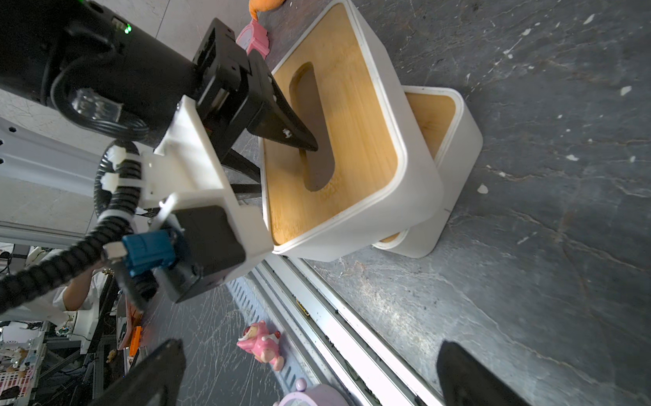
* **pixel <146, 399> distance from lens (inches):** 3
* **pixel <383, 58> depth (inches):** 7
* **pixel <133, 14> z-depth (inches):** 22
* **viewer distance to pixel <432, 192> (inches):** 6
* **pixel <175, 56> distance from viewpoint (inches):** 6
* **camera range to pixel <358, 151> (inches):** 7
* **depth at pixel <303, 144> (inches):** 8
